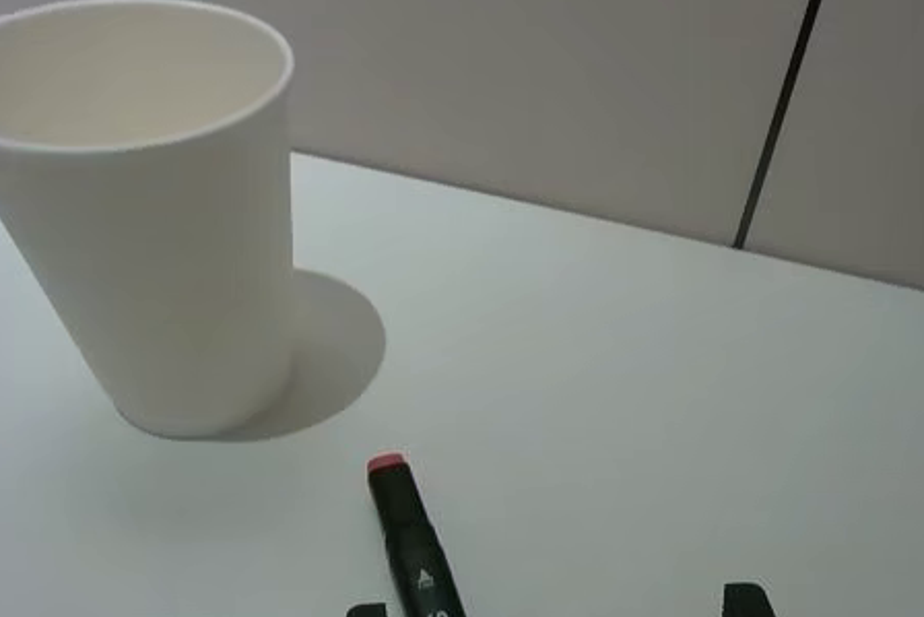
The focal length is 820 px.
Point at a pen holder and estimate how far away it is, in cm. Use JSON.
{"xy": [141, 234], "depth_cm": 21.6}
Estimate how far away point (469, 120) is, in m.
0.367
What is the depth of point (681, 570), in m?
0.258
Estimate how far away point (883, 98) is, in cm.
31.4
